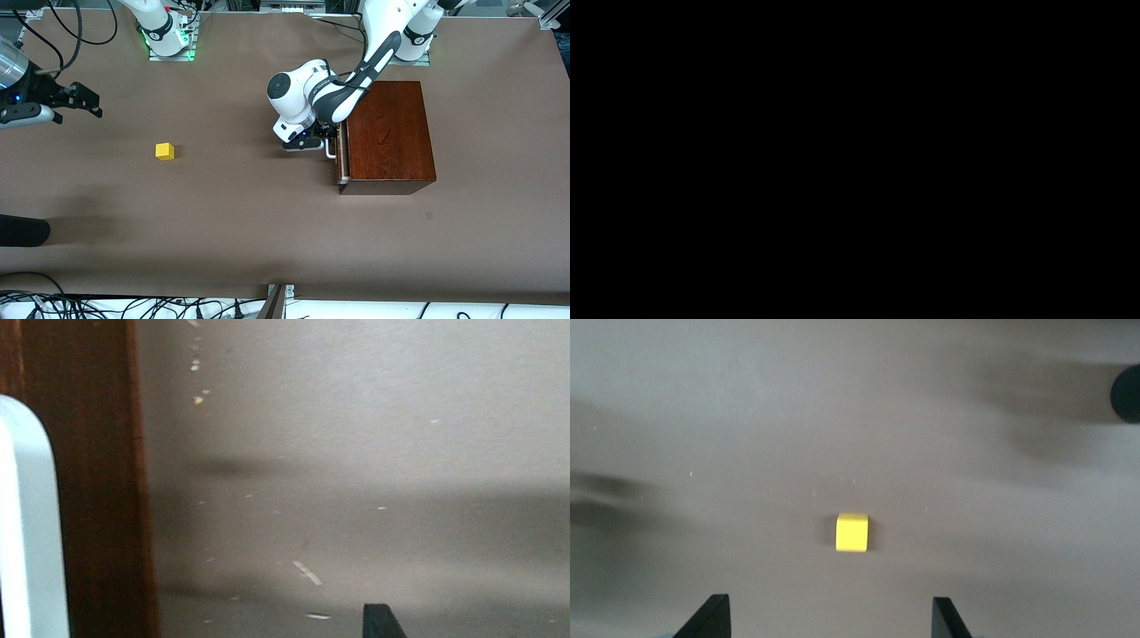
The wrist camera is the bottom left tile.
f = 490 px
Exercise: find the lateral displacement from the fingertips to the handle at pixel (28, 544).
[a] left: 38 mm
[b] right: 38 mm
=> a
